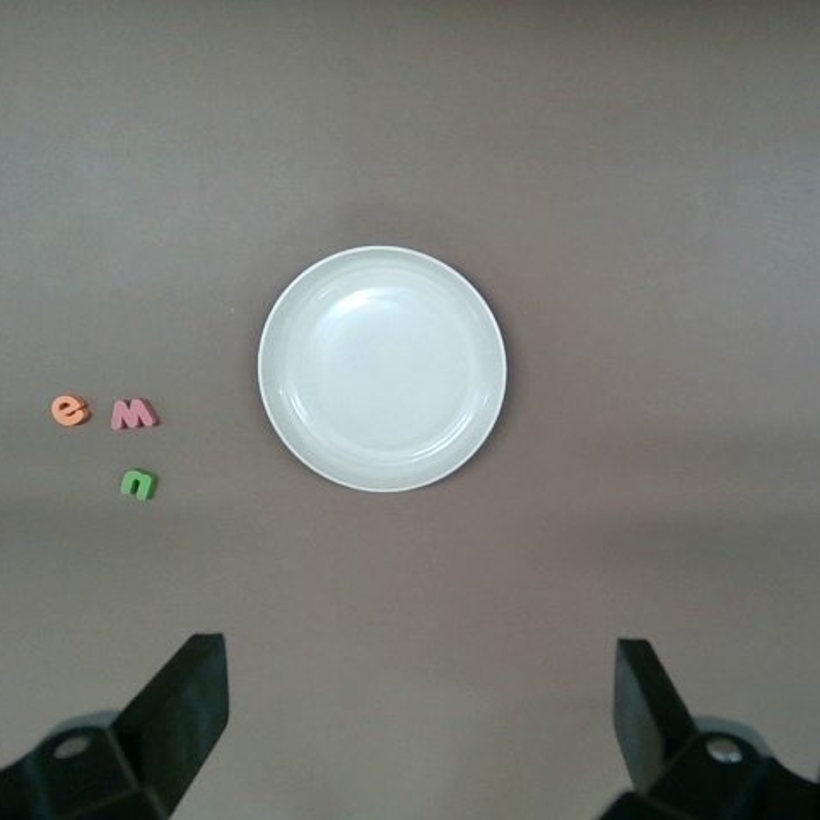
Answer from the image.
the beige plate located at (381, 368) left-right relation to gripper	Left
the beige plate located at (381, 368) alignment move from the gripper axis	Left: 59 mm; up: 51 mm
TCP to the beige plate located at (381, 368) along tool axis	395 mm
